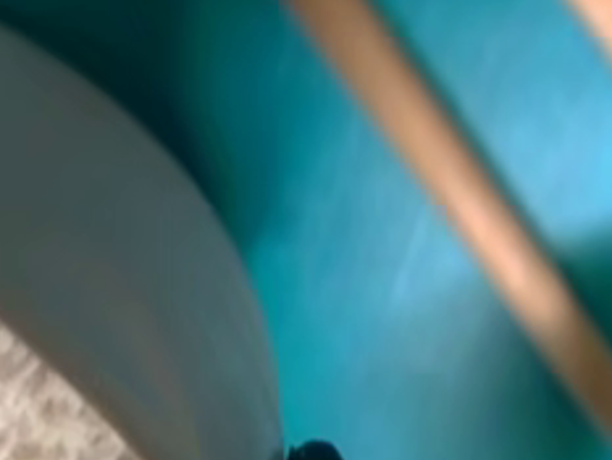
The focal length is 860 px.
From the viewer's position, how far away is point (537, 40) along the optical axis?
0.10 metres

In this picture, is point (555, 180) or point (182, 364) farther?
point (555, 180)

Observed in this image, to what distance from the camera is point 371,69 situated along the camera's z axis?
0.10 metres

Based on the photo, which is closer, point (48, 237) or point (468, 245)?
point (48, 237)

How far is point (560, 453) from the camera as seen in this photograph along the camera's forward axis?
13.6 cm

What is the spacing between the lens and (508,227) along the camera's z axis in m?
0.11

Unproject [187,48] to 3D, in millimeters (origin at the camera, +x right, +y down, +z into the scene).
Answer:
(-14, -22, 102)

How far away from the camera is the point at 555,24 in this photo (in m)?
0.10

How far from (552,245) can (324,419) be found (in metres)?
0.04

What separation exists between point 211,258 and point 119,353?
0.03m

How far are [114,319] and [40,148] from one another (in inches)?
0.81

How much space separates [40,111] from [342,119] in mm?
37

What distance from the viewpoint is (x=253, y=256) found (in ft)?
0.39

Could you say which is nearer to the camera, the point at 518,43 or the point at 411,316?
the point at 518,43

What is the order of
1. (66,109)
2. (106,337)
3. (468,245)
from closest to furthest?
(106,337)
(66,109)
(468,245)

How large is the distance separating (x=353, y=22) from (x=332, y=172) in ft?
0.07

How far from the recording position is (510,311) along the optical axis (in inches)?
4.76

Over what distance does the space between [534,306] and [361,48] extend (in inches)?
1.78

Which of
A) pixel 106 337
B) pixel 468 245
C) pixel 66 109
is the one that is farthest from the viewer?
pixel 468 245

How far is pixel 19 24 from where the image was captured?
0.10 meters

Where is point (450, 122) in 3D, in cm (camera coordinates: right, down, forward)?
(1.8, -1.3, 10.6)

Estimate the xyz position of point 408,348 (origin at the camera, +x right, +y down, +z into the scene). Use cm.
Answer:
(1.5, 1.7, 12.6)

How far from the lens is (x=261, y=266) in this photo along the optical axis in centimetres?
11.9
